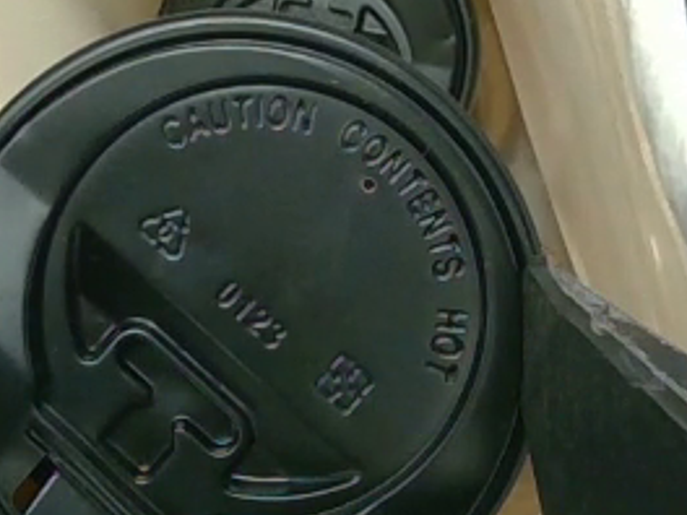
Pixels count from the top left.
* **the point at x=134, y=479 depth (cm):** 14.5
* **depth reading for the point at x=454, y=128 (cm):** 14.9
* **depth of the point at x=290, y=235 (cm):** 14.7
